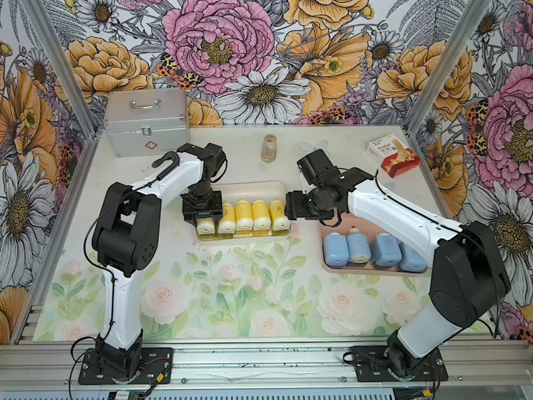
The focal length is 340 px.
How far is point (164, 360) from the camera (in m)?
0.758
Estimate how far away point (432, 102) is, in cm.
115.2
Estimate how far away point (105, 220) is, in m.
0.554
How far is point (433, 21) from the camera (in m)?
0.968
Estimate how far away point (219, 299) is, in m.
0.851
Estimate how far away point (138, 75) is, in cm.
110.9
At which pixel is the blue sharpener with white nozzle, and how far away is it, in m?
(359, 249), 0.846 m
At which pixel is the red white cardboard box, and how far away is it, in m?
(397, 159), 1.093 m
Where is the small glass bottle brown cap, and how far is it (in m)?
(269, 153), 1.118 m
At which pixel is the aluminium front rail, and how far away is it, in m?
(4, 367), 0.776 m
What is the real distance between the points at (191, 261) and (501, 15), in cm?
102.5
